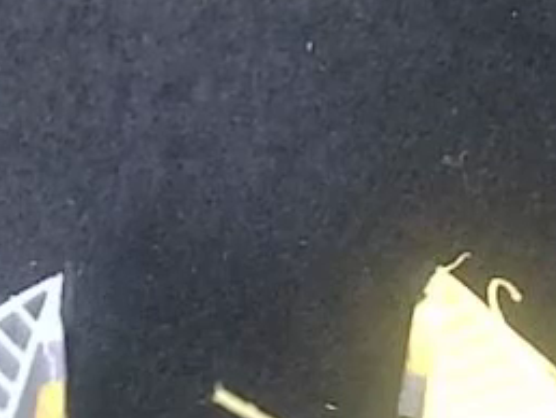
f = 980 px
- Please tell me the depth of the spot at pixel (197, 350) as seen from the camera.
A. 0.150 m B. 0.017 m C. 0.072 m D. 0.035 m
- A. 0.150 m
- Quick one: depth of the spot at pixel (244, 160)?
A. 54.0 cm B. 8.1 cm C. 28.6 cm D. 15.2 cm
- D. 15.2 cm
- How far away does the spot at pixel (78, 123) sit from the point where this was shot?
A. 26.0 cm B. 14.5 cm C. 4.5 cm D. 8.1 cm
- B. 14.5 cm
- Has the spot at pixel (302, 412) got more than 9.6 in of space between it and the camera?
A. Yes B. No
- B. No
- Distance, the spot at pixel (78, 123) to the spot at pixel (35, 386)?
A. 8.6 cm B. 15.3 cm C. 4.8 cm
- C. 4.8 cm
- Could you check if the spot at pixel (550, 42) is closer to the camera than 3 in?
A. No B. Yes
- A. No
